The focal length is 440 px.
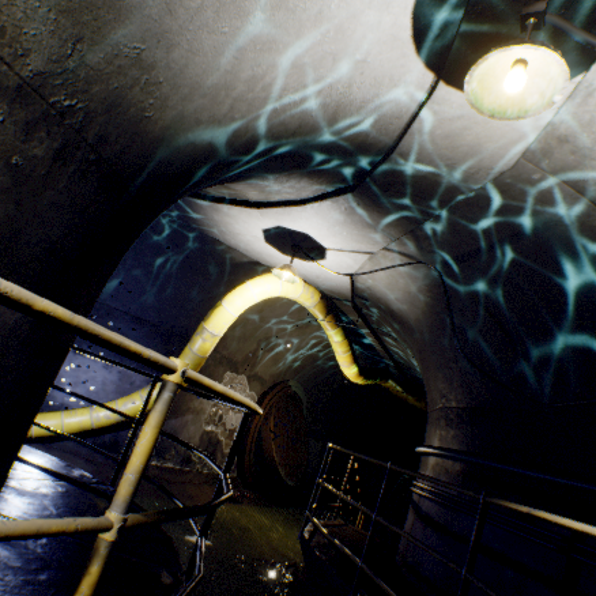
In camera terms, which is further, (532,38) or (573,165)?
(573,165)

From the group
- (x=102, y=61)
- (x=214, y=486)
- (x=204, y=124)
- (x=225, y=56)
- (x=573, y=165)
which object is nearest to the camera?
(x=102, y=61)

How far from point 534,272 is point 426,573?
3636 mm

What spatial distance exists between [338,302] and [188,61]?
6.08 meters

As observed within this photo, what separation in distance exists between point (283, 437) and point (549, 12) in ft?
34.3

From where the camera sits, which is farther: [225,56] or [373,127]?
[373,127]

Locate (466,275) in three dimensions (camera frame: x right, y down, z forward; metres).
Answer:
(1.90, -0.23, 5.22)

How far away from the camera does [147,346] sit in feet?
27.0

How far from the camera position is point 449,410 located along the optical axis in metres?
5.89

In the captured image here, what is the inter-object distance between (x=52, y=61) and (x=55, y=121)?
26cm

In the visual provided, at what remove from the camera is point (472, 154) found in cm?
376

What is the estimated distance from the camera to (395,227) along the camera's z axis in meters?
5.19

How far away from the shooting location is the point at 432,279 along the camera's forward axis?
5704 mm

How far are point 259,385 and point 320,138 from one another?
7869mm

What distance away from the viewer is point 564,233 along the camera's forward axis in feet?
13.1

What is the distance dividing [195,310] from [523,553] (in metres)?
6.39

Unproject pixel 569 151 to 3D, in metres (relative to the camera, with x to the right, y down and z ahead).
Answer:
(1.97, -1.06, 3.48)

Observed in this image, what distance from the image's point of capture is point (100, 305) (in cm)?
801

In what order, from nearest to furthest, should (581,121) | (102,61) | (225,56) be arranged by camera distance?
(102,61) < (225,56) < (581,121)

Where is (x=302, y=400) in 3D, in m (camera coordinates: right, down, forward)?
(0.09, 3.04, 12.56)

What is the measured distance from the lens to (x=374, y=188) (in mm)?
4606

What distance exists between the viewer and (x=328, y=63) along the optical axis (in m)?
3.08

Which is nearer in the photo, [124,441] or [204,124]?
[204,124]
